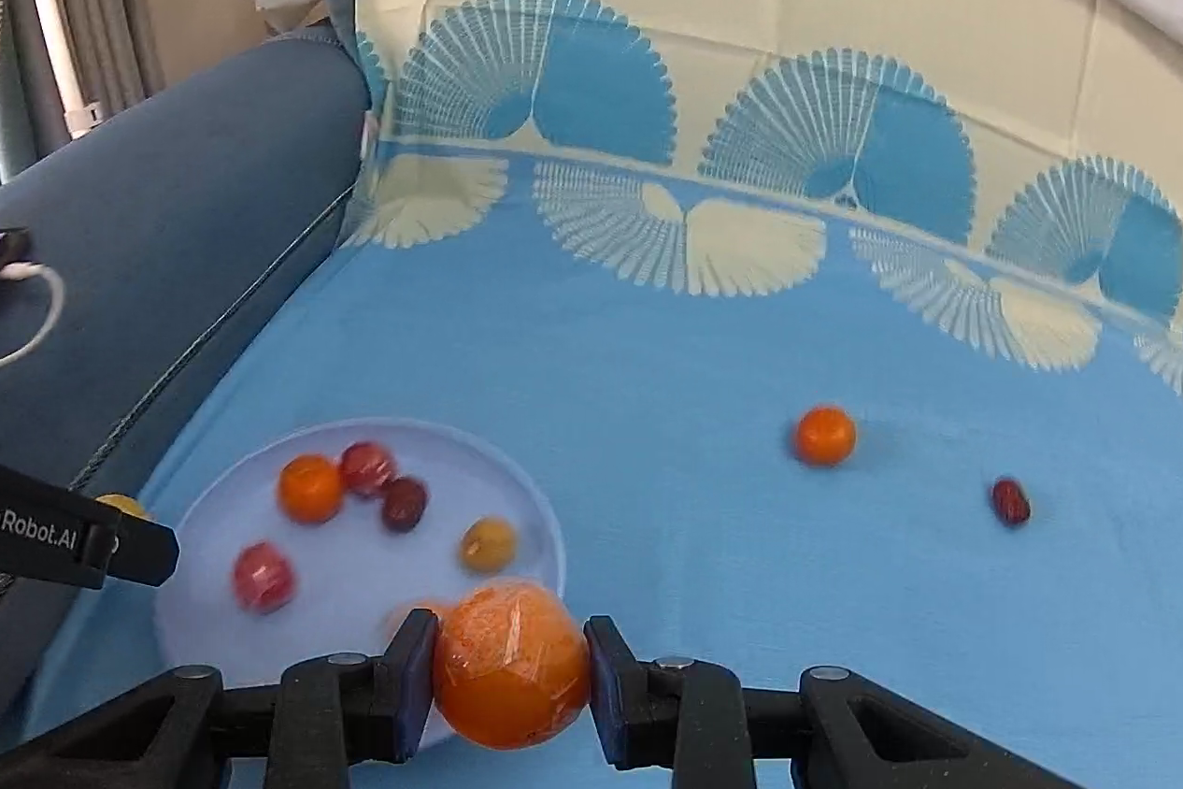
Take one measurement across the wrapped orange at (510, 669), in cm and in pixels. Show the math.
Actual size ≈ 3.2 cm
Opposite edges: (502, 582), (519, 749)
Apparent size = √((519 − 502)² + (749 − 582)²) = 168 px
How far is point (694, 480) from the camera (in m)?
0.401
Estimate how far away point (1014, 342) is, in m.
0.489
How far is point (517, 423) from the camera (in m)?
0.436
